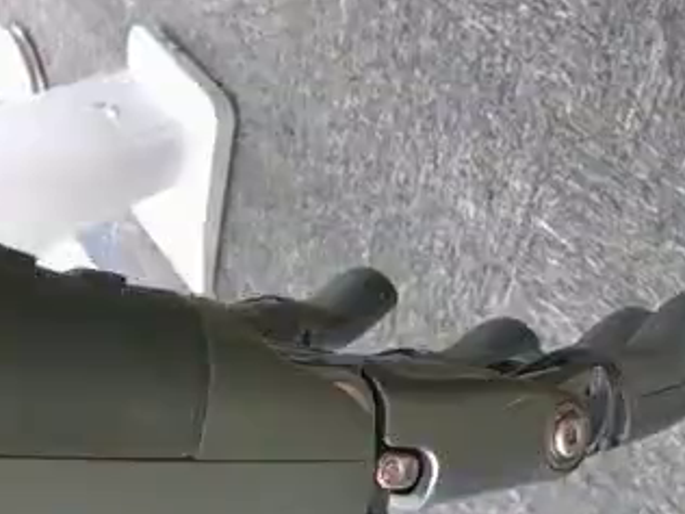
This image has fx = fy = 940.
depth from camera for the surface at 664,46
approx. 26.8 inches
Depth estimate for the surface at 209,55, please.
approx. 50.5 inches
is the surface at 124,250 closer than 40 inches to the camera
no
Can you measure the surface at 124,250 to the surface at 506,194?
approx. 37.7 inches
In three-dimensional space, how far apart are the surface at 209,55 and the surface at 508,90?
approx. 22.4 inches
